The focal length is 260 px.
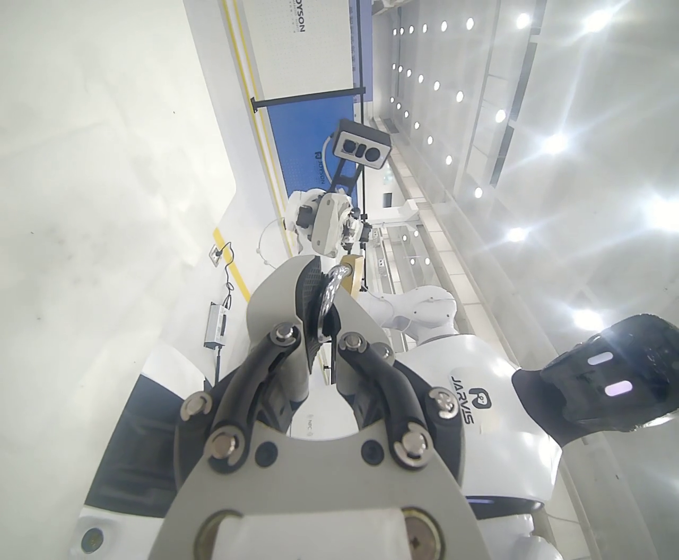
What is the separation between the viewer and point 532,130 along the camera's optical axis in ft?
14.517

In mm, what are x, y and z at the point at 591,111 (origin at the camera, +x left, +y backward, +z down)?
(-3997, -3454, -2571)

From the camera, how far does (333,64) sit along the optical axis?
2271 millimetres

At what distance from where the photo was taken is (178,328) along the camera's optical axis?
1.305 meters

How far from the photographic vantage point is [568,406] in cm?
40.5

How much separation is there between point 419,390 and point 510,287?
20.999 ft

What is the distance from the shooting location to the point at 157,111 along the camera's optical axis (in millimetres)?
383

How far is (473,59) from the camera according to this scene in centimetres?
520.9

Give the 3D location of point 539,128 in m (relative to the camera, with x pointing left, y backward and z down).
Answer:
(-3.785, -4.306, -2.732)

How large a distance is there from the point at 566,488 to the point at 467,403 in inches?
260.37

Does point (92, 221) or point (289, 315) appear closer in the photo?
point (289, 315)

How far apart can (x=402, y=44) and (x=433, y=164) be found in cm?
348.7

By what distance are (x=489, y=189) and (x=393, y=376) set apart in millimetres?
6845

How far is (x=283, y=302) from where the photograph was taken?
98 mm

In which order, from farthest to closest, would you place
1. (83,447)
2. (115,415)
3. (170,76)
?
(170,76), (115,415), (83,447)

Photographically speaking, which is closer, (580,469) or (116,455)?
(116,455)

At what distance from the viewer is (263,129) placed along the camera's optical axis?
2.766 m

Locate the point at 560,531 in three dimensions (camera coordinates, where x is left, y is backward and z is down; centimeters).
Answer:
(-389.2, -365.7, 423.5)

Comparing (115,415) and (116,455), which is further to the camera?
(116,455)

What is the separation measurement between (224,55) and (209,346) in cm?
246.1

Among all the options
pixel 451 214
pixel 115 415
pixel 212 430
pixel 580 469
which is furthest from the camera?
pixel 451 214

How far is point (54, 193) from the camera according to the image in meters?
0.228

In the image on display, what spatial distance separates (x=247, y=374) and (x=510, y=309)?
6.433 m
